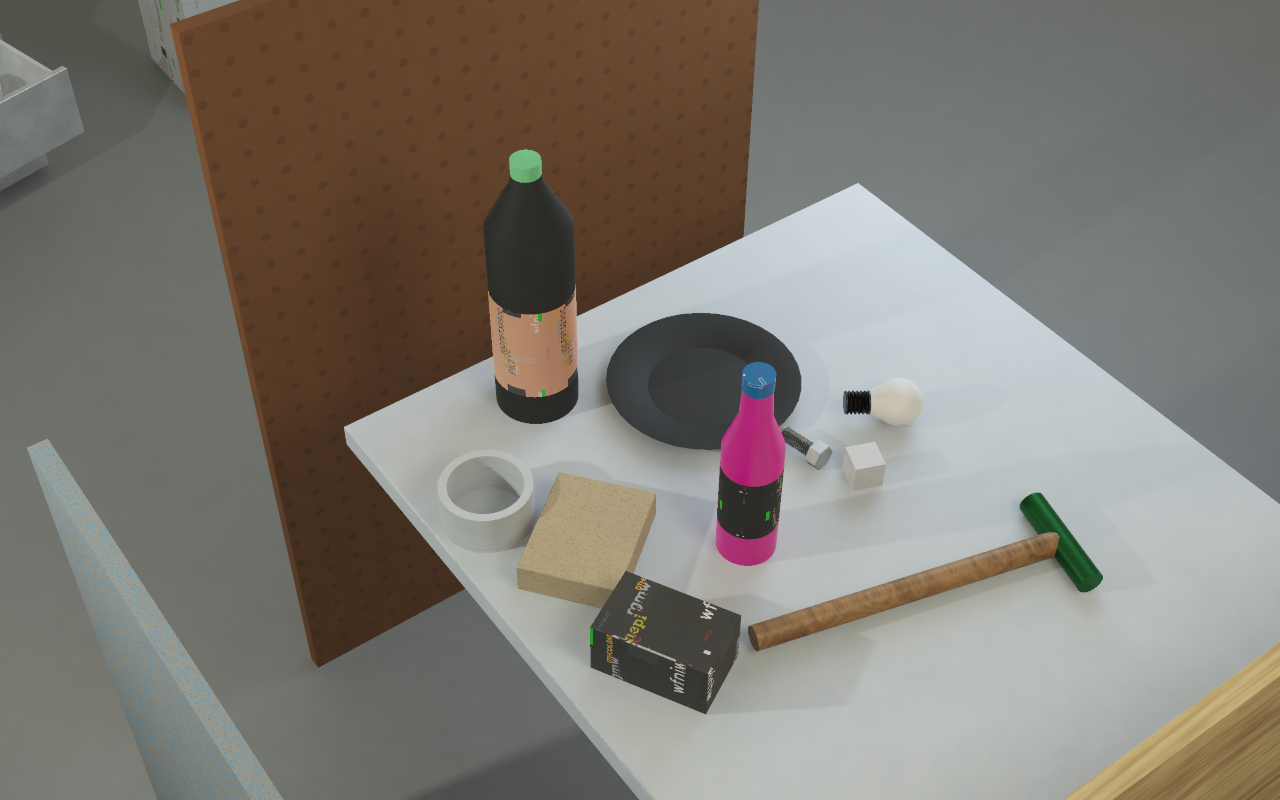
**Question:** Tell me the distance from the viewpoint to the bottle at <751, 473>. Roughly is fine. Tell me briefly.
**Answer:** Estimated at 153 centimeters.

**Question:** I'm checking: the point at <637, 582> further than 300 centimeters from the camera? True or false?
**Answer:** false

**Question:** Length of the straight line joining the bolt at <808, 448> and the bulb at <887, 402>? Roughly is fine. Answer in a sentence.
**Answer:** It comes to 10 centimeters.

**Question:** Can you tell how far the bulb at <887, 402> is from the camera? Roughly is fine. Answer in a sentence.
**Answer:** I'd estimate 172 centimeters.

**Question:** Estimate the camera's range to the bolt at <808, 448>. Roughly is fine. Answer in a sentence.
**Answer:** The depth is 171 centimeters.

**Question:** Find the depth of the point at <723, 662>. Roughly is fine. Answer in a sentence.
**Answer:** It's 150 centimeters away.

